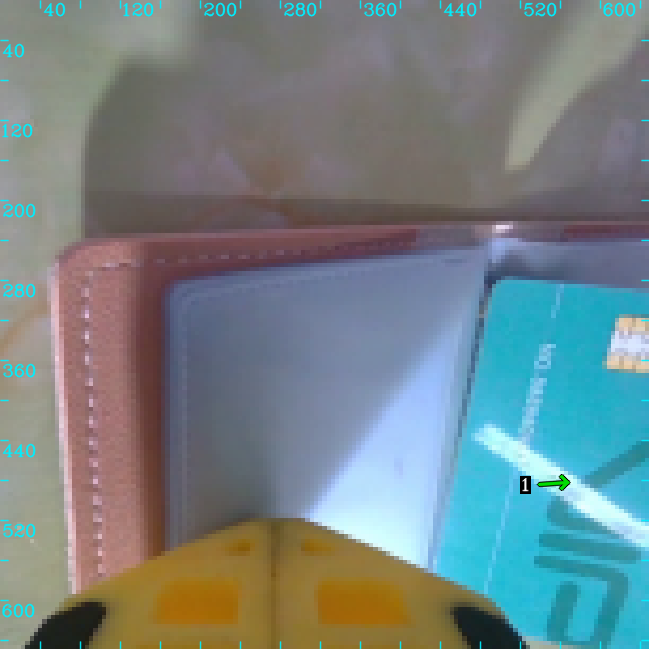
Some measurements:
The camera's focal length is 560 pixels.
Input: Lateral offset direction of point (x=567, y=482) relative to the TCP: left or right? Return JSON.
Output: {"result": "right"}
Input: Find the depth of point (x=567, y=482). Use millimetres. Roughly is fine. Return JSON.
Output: {"result_mm": 113}
